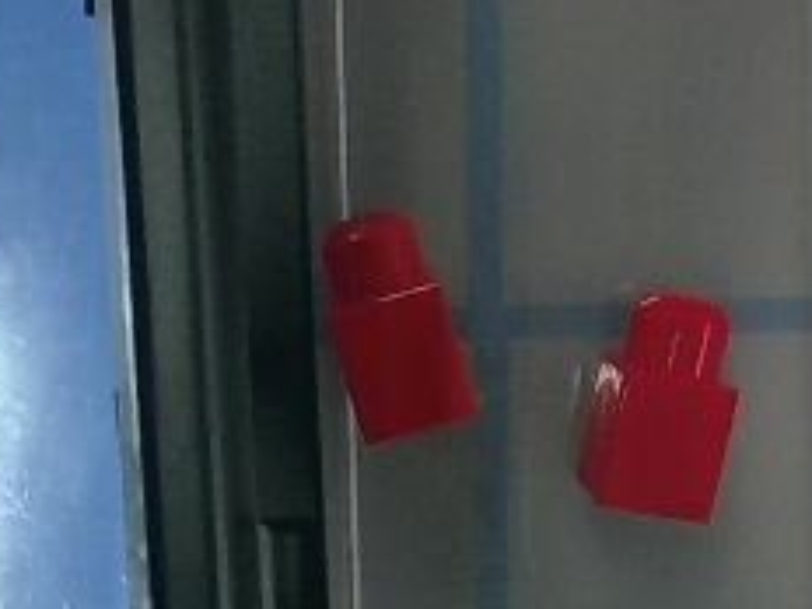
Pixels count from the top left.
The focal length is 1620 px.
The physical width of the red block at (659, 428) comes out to 4 cm.
